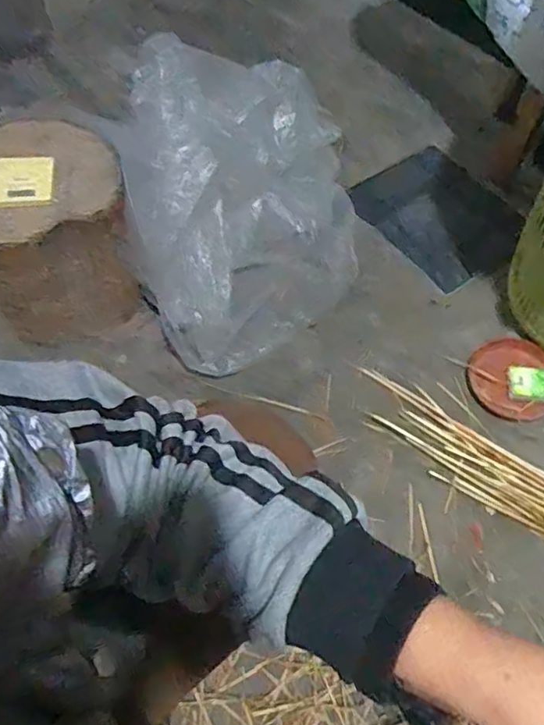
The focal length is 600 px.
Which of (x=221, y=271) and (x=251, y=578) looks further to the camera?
(x=221, y=271)

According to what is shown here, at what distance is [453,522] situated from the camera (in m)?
0.847

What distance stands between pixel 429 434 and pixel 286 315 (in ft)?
0.956

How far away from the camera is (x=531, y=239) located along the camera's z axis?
936 mm

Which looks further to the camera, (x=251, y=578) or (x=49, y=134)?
(x=49, y=134)

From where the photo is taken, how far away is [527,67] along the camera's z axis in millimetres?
1008

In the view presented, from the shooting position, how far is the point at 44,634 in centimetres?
20.0

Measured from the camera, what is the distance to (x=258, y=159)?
3.303ft

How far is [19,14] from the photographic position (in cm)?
105.7

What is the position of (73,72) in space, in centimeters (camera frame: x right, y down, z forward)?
(-37.7, -55.3, 119.2)

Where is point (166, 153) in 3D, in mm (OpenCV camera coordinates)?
(-139, -277, 819)

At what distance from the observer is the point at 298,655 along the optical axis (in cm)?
74.1

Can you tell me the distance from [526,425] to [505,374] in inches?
3.55

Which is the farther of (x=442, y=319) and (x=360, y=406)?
(x=442, y=319)

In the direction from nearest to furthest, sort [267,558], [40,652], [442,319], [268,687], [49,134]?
[40,652] < [267,558] < [268,687] < [49,134] < [442,319]

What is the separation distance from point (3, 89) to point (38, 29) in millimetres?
132

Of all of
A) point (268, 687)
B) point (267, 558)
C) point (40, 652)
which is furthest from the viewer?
point (268, 687)

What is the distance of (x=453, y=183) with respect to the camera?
4.171 ft

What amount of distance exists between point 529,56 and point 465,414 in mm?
587

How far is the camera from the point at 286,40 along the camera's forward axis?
144.1cm

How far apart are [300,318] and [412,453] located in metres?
0.274

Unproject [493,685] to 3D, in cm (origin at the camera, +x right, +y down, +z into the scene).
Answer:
(9.7, 14.2, 25.3)

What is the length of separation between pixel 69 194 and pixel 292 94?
47.4 centimetres
